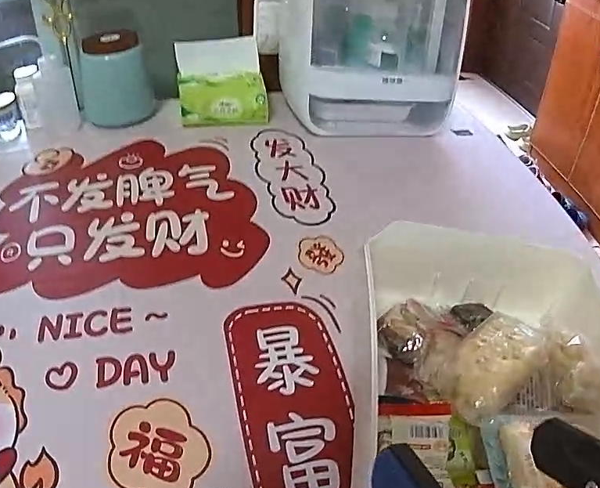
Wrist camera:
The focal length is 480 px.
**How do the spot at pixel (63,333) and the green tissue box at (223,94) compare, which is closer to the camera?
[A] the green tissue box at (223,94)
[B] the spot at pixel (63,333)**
B

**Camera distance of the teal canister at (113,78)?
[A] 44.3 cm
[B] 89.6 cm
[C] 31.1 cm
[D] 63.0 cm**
D

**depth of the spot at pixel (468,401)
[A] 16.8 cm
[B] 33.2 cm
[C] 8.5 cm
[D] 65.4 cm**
B

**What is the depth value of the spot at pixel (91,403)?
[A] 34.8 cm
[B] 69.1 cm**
A

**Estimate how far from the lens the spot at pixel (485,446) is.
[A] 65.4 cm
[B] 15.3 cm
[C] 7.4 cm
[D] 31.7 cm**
D

